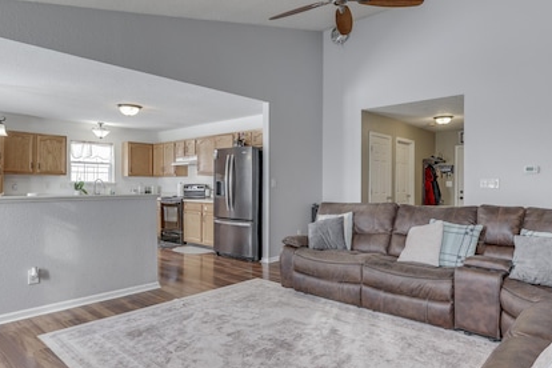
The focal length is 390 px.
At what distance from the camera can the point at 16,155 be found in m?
6.55

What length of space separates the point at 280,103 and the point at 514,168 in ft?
10.5

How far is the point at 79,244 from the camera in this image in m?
3.75

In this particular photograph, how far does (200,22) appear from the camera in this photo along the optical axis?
480 centimetres

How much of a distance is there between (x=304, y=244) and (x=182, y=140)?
4.57m

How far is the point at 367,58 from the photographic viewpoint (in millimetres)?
5937

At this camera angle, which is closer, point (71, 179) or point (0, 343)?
point (0, 343)

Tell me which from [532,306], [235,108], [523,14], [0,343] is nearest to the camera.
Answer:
[532,306]

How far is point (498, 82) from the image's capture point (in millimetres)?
4703

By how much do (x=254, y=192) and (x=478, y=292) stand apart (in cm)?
348

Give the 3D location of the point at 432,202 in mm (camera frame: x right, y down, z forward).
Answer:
(2794, 323, 6887)

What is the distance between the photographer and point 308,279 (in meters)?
3.99

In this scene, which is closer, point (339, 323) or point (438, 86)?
point (339, 323)

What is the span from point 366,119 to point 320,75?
113 centimetres

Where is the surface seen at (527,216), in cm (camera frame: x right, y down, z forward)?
(217, 28, 334)

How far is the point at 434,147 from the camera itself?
852cm

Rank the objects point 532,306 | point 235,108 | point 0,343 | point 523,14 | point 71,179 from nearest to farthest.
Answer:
1. point 532,306
2. point 0,343
3. point 523,14
4. point 235,108
5. point 71,179

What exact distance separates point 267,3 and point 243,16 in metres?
0.52

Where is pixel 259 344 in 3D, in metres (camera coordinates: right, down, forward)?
(-0.12, 1.17, 2.79)

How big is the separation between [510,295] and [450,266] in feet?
2.18

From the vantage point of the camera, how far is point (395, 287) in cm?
334

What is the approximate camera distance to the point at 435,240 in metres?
3.58

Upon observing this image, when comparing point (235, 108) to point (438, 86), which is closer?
point (438, 86)
